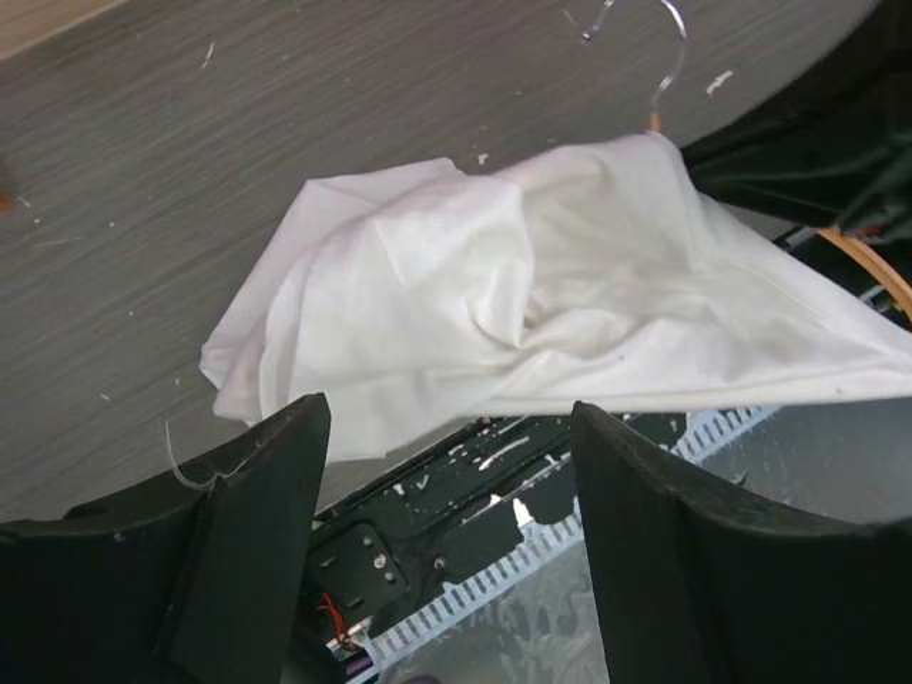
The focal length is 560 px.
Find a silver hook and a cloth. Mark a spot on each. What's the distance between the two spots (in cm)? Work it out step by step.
Silver hook: at (657, 117), depth: about 48.1 cm
Cloth: at (429, 295), depth: about 24.1 cm
Difference in the image plane: about 25.6 cm
Depth difference = 48.1 - 24.1 = 24.0 cm
Straight-line distance = sqrt(difference in the image plane^2 + depth difference^2) = sqrt(25.6^2 + 24.0^2) = 35.1 cm
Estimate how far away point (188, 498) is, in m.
0.080
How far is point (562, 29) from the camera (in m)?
0.494
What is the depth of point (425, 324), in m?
0.243
